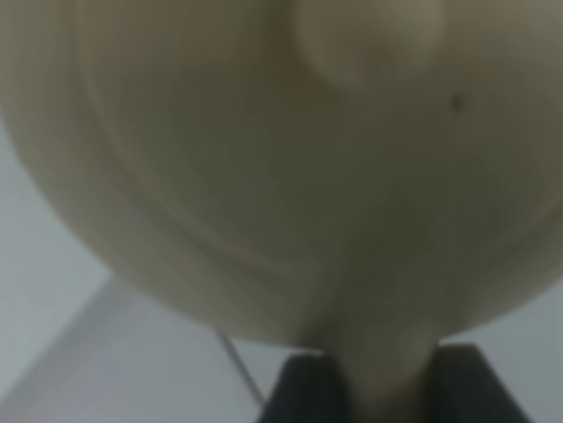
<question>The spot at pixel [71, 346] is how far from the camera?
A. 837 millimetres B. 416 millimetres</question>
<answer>B. 416 millimetres</answer>
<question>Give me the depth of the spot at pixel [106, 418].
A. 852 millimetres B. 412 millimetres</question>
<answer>B. 412 millimetres</answer>
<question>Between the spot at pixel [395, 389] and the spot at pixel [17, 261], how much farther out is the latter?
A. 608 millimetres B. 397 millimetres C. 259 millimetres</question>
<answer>C. 259 millimetres</answer>
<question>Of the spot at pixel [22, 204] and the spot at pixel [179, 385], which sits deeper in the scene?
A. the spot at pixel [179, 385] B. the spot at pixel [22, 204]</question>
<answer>A. the spot at pixel [179, 385]</answer>
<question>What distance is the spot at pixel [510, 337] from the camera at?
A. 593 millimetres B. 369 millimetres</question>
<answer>B. 369 millimetres</answer>
